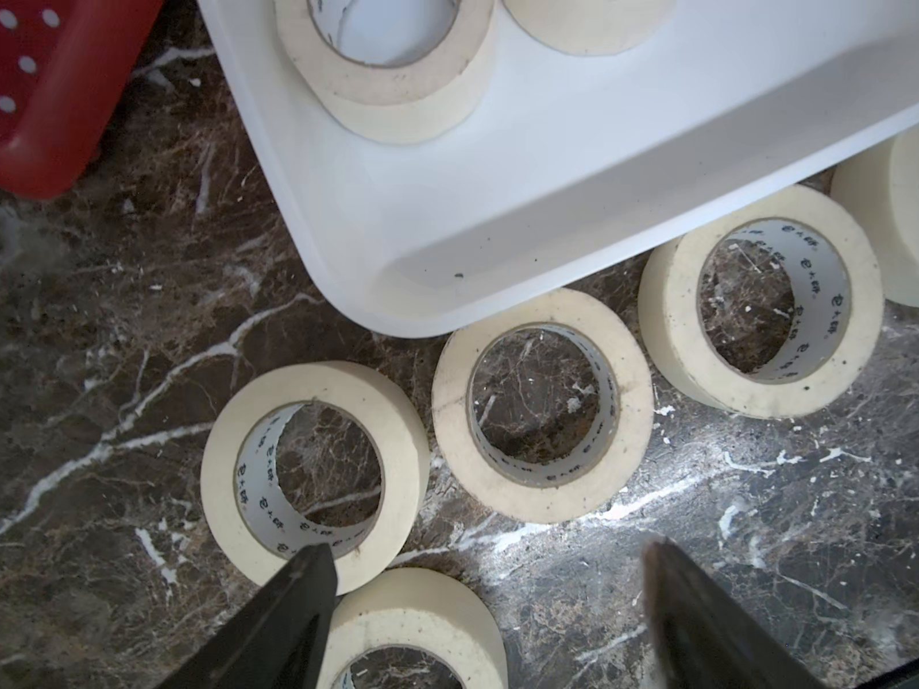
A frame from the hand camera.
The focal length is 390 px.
**Question:** How far does the arm still need to advance before the fingertips are even with the art tape roll at 257,525? Roughly is fine.
**Answer:** 82 millimeters

**Question:** What's the left-right separation from the fingertips to the art tape roll at 257,525? Roughly is fine.
**Answer:** 125 millimeters left

